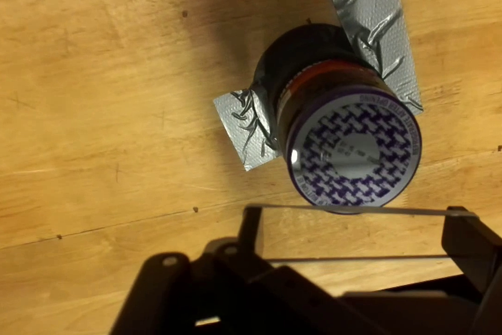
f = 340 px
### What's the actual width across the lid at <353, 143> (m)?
Approximately 0.065 meters.

